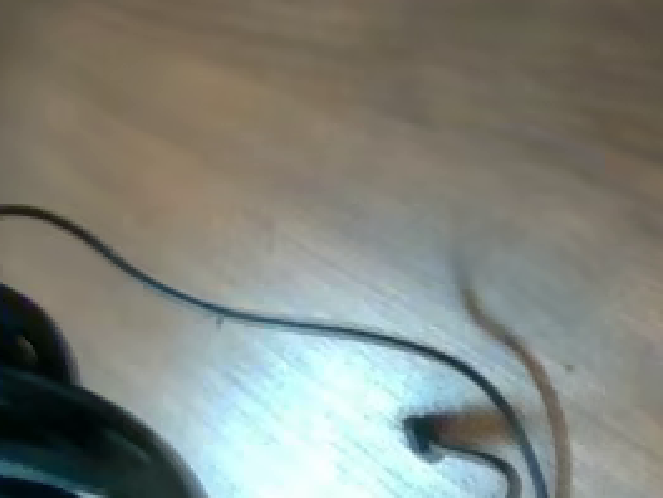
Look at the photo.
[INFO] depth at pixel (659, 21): 0.23 metres
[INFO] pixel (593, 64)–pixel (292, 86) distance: 0.15 metres
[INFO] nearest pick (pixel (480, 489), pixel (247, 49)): Pixel (480, 489)
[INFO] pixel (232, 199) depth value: 0.38 metres
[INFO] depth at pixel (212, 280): 0.38 metres
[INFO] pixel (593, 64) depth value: 0.24 metres
